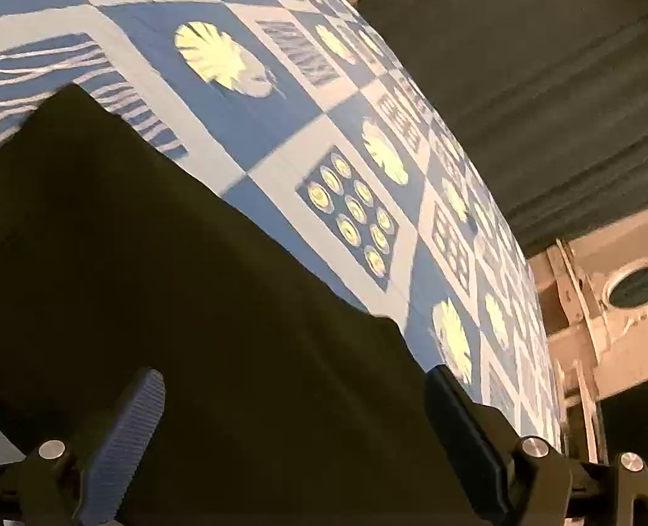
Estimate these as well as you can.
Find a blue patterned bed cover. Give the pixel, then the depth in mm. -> [280, 116], 406 millimeters
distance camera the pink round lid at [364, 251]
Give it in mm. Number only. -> Not found
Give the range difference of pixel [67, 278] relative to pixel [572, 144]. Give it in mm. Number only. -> -2389
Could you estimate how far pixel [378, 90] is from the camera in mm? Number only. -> 828
